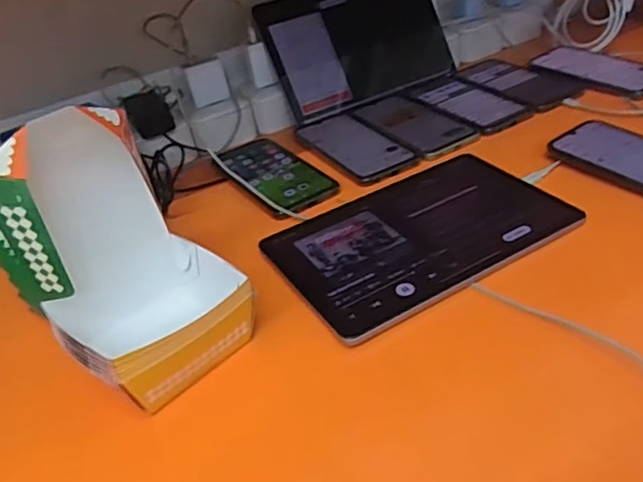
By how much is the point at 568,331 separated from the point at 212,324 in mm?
246

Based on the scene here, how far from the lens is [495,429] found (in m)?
0.396

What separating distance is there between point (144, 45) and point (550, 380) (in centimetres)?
62.1

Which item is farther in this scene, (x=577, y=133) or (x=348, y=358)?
(x=577, y=133)

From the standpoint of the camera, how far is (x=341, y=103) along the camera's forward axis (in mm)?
766

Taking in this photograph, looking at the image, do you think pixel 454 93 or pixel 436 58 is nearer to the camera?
pixel 454 93

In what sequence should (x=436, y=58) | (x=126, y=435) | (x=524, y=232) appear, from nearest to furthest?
1. (x=126, y=435)
2. (x=524, y=232)
3. (x=436, y=58)

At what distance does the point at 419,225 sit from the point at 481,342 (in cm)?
14.5

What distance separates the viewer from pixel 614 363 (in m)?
0.371

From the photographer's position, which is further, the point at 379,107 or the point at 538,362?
the point at 379,107

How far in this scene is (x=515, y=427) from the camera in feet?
1.283

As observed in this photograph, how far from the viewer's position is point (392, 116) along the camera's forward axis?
0.723 meters

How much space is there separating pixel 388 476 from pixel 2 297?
388mm

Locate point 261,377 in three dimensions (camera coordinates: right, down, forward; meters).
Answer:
(-0.043, 0.099, 0.435)

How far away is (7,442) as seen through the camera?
1.382 feet

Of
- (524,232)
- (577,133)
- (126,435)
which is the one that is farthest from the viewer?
(577,133)

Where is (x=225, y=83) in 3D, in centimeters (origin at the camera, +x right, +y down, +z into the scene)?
(-11.8, -19.6, 75.6)

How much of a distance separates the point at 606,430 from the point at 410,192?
0.291 metres

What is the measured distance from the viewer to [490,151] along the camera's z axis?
0.637 meters

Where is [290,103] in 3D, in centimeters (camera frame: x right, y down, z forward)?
(-3.8, -17.2, 75.7)

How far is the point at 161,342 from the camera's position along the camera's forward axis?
399 mm

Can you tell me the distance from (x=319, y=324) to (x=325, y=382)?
0.048 meters

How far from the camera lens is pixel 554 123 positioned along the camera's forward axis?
2.191 ft
